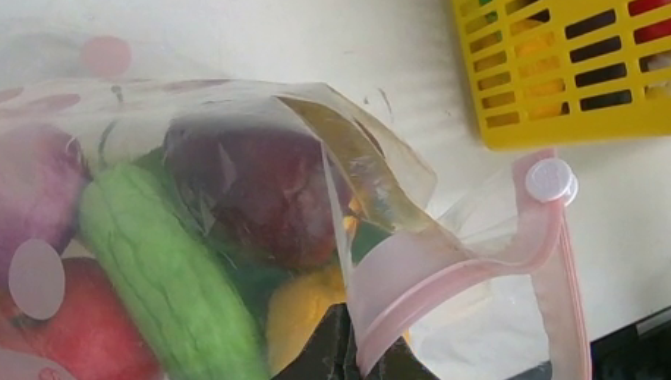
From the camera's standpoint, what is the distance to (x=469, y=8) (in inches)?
18.28

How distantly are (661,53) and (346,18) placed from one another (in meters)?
0.22

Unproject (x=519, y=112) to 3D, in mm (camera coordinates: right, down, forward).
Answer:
(126, -53, 430)

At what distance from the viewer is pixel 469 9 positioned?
46.5 centimetres

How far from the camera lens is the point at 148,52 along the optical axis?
409 millimetres

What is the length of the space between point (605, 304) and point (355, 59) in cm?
31.1

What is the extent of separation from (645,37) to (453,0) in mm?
180

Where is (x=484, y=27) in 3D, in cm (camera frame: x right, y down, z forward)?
(10.4, -11.4, 44.5)

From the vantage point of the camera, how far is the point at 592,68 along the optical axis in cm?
36.1

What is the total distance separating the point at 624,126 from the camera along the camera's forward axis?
0.35 m

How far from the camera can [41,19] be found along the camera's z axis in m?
0.39

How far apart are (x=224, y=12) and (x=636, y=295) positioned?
1.420 ft

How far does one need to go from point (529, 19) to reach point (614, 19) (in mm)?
70

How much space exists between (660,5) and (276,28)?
23.9 centimetres

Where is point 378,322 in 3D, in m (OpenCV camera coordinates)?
(0.008, 0.025, 0.116)

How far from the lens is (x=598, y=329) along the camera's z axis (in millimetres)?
532

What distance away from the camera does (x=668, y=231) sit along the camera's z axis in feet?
1.93

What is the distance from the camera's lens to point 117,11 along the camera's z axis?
1.328ft
